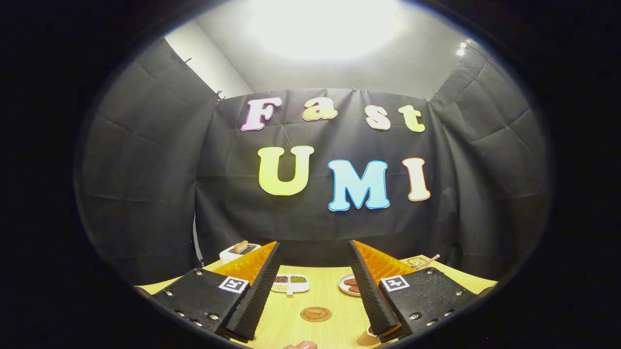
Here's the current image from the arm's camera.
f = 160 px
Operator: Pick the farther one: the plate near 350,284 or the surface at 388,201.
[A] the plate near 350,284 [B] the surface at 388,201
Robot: [B]
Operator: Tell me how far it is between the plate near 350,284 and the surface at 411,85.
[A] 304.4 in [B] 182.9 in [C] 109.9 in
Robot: [C]
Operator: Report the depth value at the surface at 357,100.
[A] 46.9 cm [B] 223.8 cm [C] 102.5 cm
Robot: [C]
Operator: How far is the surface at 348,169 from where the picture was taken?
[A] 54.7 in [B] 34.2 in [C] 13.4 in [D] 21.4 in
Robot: [B]
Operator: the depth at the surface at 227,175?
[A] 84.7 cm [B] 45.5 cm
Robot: [A]
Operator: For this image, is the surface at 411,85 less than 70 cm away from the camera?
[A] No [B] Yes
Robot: [A]
